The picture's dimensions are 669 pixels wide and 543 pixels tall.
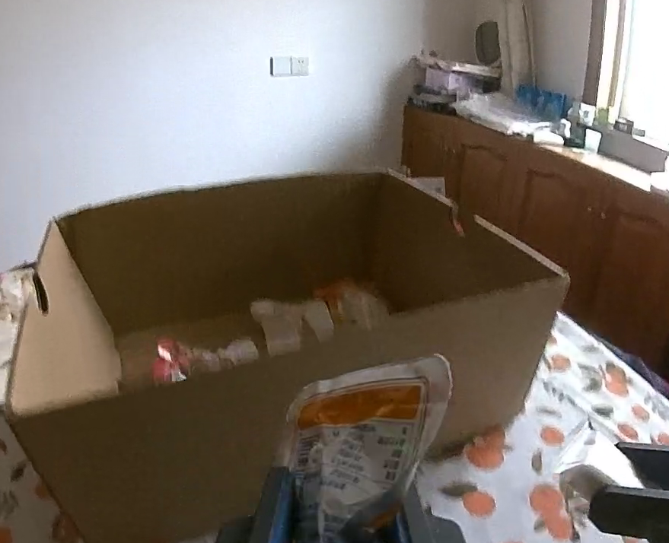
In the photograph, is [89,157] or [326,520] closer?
[326,520]

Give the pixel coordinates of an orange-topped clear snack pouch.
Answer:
[361,444]

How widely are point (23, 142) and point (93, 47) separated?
0.455 m

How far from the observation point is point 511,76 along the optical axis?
73.81 inches

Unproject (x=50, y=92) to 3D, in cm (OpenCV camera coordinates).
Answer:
(-109.0, -75.9, 149.8)

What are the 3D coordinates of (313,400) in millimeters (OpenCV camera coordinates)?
(-5, 33, 116)

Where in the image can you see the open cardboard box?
(270, 421)

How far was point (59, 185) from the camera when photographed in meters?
1.668

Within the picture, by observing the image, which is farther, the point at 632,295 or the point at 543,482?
the point at 632,295

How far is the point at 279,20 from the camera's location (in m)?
1.787

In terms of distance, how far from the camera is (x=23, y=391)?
0.164 meters

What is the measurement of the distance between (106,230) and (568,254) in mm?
1520

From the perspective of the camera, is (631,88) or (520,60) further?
(520,60)

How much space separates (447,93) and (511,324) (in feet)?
6.393

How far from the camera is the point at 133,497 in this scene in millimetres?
188

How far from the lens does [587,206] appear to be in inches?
54.41

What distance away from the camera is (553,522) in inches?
9.32

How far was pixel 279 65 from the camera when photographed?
6.161 feet

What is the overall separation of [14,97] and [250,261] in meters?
1.697
